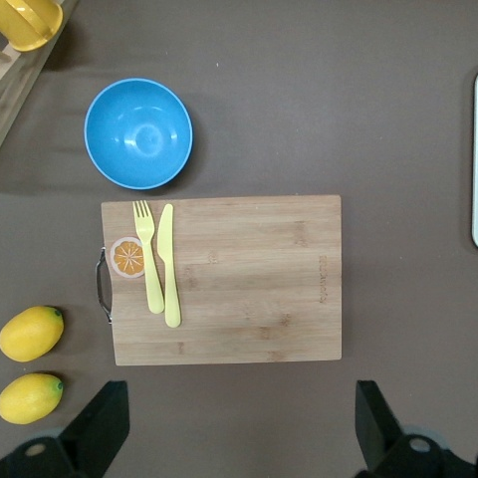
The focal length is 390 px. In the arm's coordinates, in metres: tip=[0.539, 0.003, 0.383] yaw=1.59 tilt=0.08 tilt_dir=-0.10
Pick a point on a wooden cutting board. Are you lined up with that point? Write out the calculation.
Wooden cutting board: pixel (258, 259)
Spot straight below the gripper: (262, 243)
Gap right in the picture ≈ -0.006 m
Gap up in the picture ≈ -0.023 m
Picture right, in the arm's axes = (cos(yaw), sin(yaw)) = (cos(1.59), sin(1.59)) = (-0.019, 1.000)
Picture up, in the arm's axes = (-sin(yaw), cos(yaw)) = (-1.000, -0.019)
Move = gap right * picture right + gap up * picture up = -0.006 * (-0.019, 1.000) + (-0.023) * (-1.000, -0.019) = (0.023, -0.006) m
Goal = tip + move = (0.539, 0.003) + (0.023, -0.006) = (0.562, -0.003) m
Length of the move = sqrt(0.023^2 + (-0.006)^2) = 0.024 m
Lined up (within 0.02 m)? 0.024 >= 0.02, so no
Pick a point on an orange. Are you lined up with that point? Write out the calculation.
Orange: pixel (127, 261)
Spot straight below the gripper: (262, 243)
Gap right in the picture ≈ -0.187 m
Gap up in the picture ≈ -0.021 m
Picture right, in the arm's axes = (cos(yaw), sin(yaw)) = (cos(1.59), sin(1.59)) = (-0.019, 1.000)
Picture up, in the arm's axes = (-sin(yaw), cos(yaw)) = (-1.000, -0.019)
Move = gap right * picture right + gap up * picture up = -0.187 * (-0.019, 1.000) + (-0.021) * (-1.000, -0.019) = (0.025, -0.187) m
Goal = tip + move = (0.539, 0.003) + (0.025, -0.187) = (0.564, -0.184) m
Length of the move = sqrt(0.025^2 + (-0.187)^2) = 0.189 m
Lined up (within 0.02 m)? 0.189 >= 0.02, so no
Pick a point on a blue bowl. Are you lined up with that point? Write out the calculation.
Blue bowl: pixel (138, 129)
Spot straight below the gripper: (262, 243)
Gap right in the picture ≈ -0.163 m
Gap up in the picture ≈ 0.157 m
Picture right, in the arm's axes = (cos(yaw), sin(yaw)) = (cos(1.59), sin(1.59)) = (-0.019, 1.000)
Picture up, in the arm's axes = (-sin(yaw), cos(yaw)) = (-1.000, -0.019)
Move = gap right * picture right + gap up * picture up = -0.163 * (-0.019, 1.000) + 0.157 * (-1.000, -0.019) = (-0.154, -0.166) m
Goal = tip + move = (0.539, 0.003) + (-0.154, -0.166) = (0.385, -0.163) m
Length of the move = sqrt((-0.154)^2 + (-0.166)^2) = 0.226 m
Lined up (within 0.02 m)? 0.226 >= 0.02, so no
